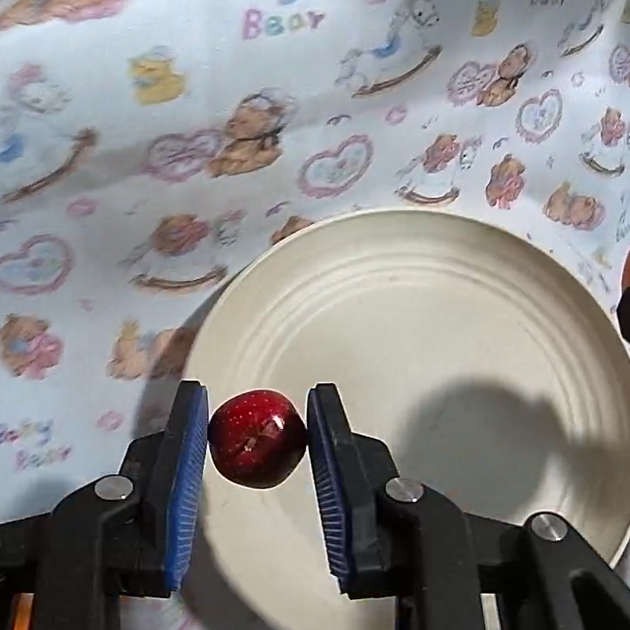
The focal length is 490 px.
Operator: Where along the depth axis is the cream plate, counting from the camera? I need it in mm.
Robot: Somewhere near 202 millimetres.
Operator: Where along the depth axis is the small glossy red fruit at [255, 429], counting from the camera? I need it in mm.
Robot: Somewhere near 118 millimetres.
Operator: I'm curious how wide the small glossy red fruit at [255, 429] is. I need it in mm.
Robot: Just about 25 millimetres.
